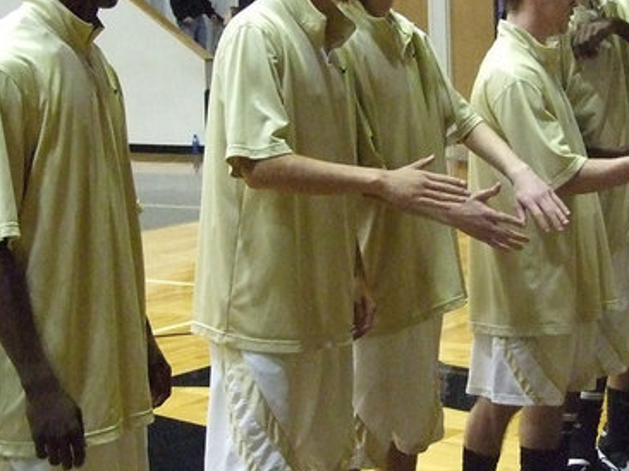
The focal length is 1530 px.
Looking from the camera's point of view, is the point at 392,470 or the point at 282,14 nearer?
the point at 282,14

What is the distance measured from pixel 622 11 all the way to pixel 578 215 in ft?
3.07

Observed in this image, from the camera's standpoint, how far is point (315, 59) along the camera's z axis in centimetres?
350

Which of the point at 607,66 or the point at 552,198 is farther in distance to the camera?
the point at 607,66

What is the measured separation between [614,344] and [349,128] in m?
1.55

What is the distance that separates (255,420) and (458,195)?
2.27ft

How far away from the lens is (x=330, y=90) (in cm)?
354

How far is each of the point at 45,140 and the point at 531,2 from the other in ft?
6.42

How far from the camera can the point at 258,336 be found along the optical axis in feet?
11.1

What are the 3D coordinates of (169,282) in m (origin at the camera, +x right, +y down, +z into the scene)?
(-0.89, 0.29, 9.43)

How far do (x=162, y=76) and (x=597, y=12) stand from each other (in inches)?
511

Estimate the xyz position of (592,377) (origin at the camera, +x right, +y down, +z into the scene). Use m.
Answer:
(0.84, 0.43, 4.59)

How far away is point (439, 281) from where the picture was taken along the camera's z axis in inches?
154

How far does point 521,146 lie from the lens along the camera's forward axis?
4.21m

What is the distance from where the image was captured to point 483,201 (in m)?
3.40

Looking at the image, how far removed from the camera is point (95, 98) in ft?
9.45

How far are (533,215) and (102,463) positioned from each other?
134 centimetres

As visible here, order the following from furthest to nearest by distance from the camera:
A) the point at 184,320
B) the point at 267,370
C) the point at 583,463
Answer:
the point at 184,320, the point at 583,463, the point at 267,370

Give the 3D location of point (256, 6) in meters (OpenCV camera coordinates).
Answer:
(-0.13, -0.52, 3.46)

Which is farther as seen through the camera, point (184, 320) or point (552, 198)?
point (184, 320)

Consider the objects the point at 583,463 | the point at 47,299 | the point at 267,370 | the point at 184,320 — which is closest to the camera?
the point at 47,299

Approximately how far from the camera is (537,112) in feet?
13.8

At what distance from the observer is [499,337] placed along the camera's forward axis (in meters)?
4.25
